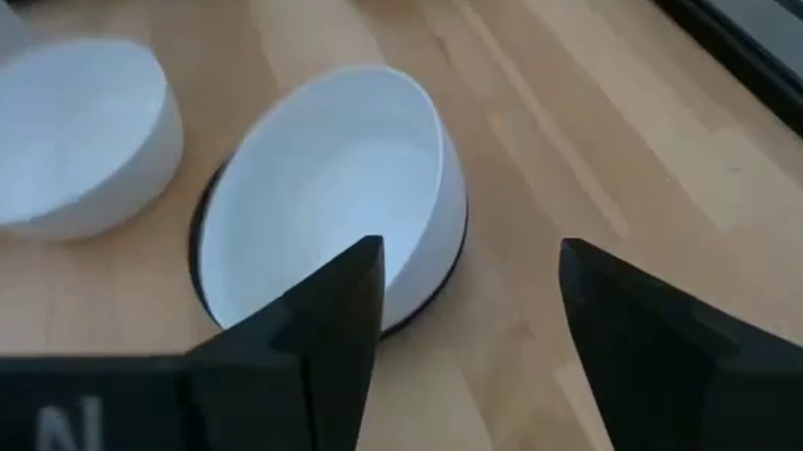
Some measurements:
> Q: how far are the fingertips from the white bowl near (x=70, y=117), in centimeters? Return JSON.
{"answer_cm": 41.9}
